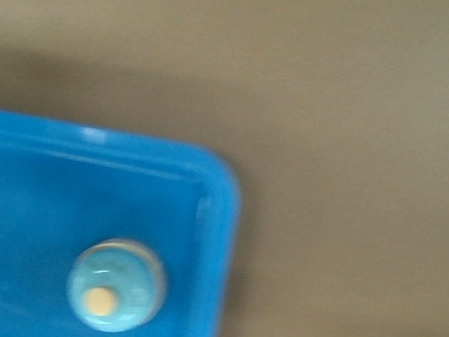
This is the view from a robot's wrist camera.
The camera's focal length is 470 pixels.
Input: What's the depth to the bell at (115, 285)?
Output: 30 centimeters
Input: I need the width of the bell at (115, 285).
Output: 7 centimeters
